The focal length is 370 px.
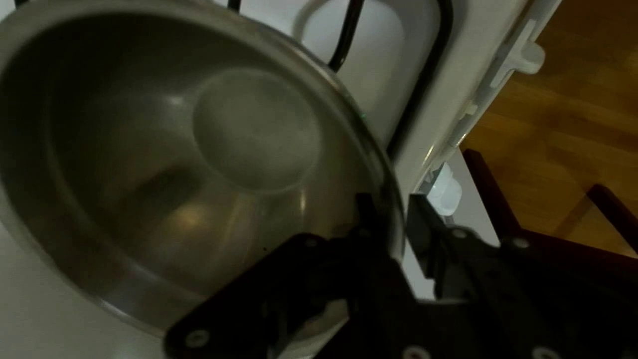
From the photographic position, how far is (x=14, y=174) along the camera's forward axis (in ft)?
0.56

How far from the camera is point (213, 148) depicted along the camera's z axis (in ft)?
0.72

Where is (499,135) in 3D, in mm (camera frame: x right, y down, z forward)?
(603, -154, 1245)

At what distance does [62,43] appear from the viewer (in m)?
0.14

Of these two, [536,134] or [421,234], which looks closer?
[421,234]

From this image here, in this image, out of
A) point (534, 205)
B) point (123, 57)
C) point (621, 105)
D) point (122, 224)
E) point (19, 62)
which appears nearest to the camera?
point (19, 62)

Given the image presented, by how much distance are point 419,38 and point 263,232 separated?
0.15 metres

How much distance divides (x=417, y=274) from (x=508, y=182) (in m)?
1.09

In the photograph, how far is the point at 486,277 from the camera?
97 millimetres

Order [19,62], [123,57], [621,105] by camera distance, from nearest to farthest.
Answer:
[19,62], [123,57], [621,105]

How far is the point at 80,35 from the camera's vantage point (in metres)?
0.14

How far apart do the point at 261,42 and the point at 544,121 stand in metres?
1.33

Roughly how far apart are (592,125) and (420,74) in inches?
51.15

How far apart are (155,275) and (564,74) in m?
1.29

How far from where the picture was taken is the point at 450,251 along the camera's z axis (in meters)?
0.12

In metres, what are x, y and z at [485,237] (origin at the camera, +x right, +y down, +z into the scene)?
(0.236, 0.082, 0.529)

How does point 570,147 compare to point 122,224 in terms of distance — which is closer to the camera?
point 122,224

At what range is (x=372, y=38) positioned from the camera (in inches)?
8.62

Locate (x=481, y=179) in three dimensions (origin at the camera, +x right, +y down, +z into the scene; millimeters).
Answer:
(502, -6, 1148)

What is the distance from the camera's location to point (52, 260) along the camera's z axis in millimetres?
189

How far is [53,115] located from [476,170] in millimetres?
1194

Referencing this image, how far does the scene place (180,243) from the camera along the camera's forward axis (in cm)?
22.5

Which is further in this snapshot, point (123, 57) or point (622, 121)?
point (622, 121)
